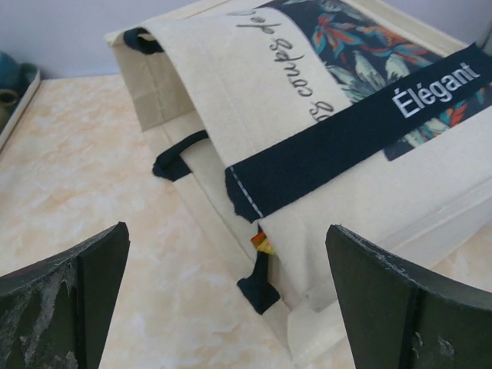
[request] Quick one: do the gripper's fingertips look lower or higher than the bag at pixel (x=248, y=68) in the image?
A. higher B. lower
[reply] B
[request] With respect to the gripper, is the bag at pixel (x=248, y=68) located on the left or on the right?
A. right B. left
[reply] A
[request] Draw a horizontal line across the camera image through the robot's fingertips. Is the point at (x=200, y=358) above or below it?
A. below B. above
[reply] A
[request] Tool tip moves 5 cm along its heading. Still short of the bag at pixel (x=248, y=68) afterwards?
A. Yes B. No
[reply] A
